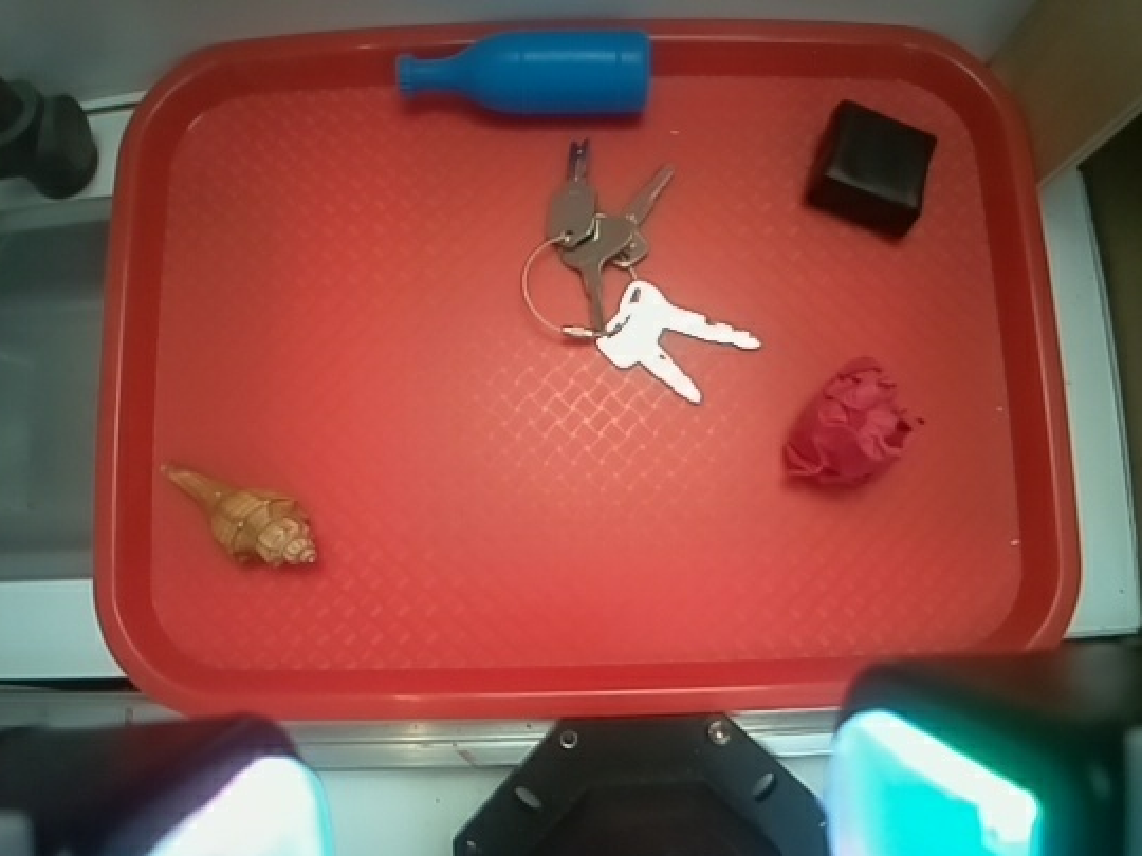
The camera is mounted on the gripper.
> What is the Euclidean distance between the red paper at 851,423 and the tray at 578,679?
15.8 centimetres
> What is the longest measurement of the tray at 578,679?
42.2 centimetres
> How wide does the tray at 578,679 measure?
26.6 centimetres
